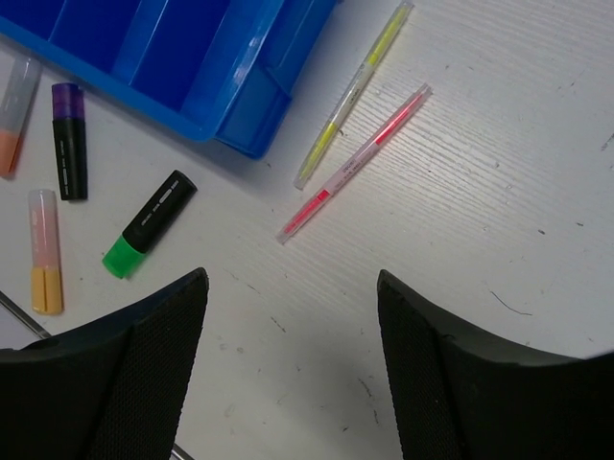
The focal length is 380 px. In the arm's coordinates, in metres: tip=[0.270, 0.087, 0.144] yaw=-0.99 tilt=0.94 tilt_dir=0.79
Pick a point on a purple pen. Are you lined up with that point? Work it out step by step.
Purple pen: at (69, 115)
Going straight down, the gripper lands at: (349, 262)
Offset right in the picture ≈ -0.250 m
Offset up in the picture ≈ 0.127 m
Picture right, in the arm's axes = (cos(yaw), sin(yaw)) = (cos(-0.99), sin(-0.99)) = (0.549, -0.836)
Picture up, in the arm's axes = (-sin(yaw), cos(yaw)) = (0.836, 0.549)
Move = offset right × picture right + offset up × picture up = -0.250 × (0.549, -0.836) + 0.127 × (0.836, 0.549) = (-0.031, 0.279) m
Goal = tip + move = (0.270, 0.087) + (-0.031, 0.279) = (0.239, 0.366) m
Length of the move = √((-0.031)² + 0.279²) = 0.281 m
Lined up (within 0.02 m)? 0.281 ≥ 0.02, so no
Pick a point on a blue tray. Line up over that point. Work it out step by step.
Blue tray: at (209, 67)
Going straight down, the gripper lands at: (349, 262)
Offset right in the picture ≈ -0.112 m
Offset up in the picture ≈ 0.155 m
Picture right, in the arm's axes = (cos(yaw), sin(yaw)) = (cos(-0.99), sin(-0.99)) = (0.549, -0.836)
Picture up, in the arm's axes = (-sin(yaw), cos(yaw)) = (0.836, 0.549)
Move = offset right × picture right + offset up × picture up = -0.112 × (0.549, -0.836) + 0.155 × (0.836, 0.549) = (0.068, 0.179) m
Goal = tip + move = (0.270, 0.087) + (0.068, 0.179) = (0.338, 0.266) m
Length of the move = √(0.068² + 0.179²) = 0.191 m
Lined up already (within 0.02 m)? 0.191 ≥ 0.02, so no
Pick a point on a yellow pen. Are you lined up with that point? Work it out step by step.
Yellow pen: at (389, 34)
Going straight down, the gripper lands at: (349, 262)
Offset right in the picture ≈ 0.030 m
Offset up in the picture ≈ 0.162 m
Picture right, in the arm's axes = (cos(yaw), sin(yaw)) = (cos(-0.99), sin(-0.99)) = (0.549, -0.836)
Picture up, in the arm's axes = (-sin(yaw), cos(yaw)) = (0.836, 0.549)
Move = offset right × picture right + offset up × picture up = 0.030 × (0.549, -0.836) + 0.162 × (0.836, 0.549) = (0.152, 0.064) m
Goal = tip + move = (0.270, 0.087) + (0.152, 0.064) = (0.422, 0.151) m
Length of the move = √(0.152² + 0.064²) = 0.165 m
Lined up (within 0.02 m)? 0.165 ≥ 0.02, so no
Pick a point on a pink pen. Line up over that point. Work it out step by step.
Pink pen: at (418, 98)
Going straight down, the gripper lands at: (349, 262)
Offset right in the picture ≈ 0.050 m
Offset up in the picture ≈ 0.114 m
Picture right, in the arm's axes = (cos(yaw), sin(yaw)) = (cos(-0.99), sin(-0.99)) = (0.549, -0.836)
Picture up, in the arm's axes = (-sin(yaw), cos(yaw)) = (0.836, 0.549)
Move = offset right × picture right + offset up × picture up = 0.050 × (0.549, -0.836) + 0.114 × (0.836, 0.549) = (0.123, 0.021) m
Goal = tip + move = (0.270, 0.087) + (0.123, 0.021) = (0.393, 0.108) m
Length of the move = √(0.123² + 0.021²) = 0.125 m
Lined up already (within 0.02 m)? 0.125 ≥ 0.02, so no
